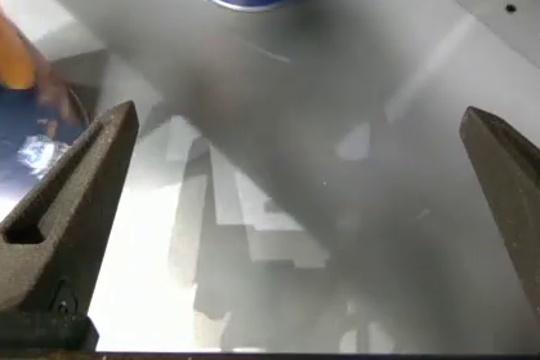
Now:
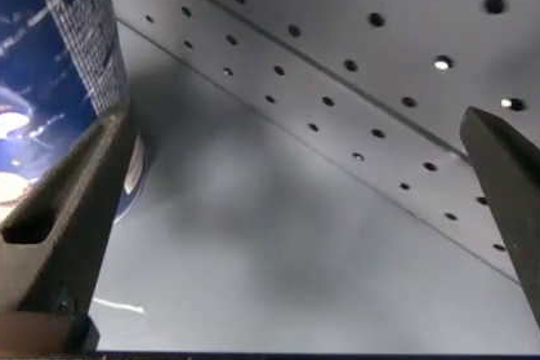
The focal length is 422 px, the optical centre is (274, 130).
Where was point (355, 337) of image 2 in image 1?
[452, 120]
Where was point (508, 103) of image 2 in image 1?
out of view
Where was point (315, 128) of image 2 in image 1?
out of view
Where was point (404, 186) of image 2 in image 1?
[509, 8]
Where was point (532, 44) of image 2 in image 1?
out of view
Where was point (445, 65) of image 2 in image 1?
out of view
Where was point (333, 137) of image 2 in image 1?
out of view
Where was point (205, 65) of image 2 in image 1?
out of view
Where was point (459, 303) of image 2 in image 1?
out of view
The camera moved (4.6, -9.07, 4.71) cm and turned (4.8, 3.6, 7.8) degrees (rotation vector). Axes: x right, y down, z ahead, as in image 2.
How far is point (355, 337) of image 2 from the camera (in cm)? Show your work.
In image 1: (452, 120)
Lens distortion: small
Corrected for the turn = (452, 120) rotated by (-4.8, -3.6, -7.8) degrees = (421, 133)
Parallax in y = 133 - 337 = -204 px
Pixels from centre = 133 - 130 = 3 px
Depth = (focal length × move down - pixels from centre × move ahead) / parallax = (422 × (-9.07) - 3 × 4.71) / (-204) = (-3827.54 - 14.13) / (-204) = -3841.67 / (-204) = 18.8 cm
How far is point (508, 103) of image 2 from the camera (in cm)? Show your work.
In image 1: out of view, so can't triangulate
Depth ≈ 13.2 cm
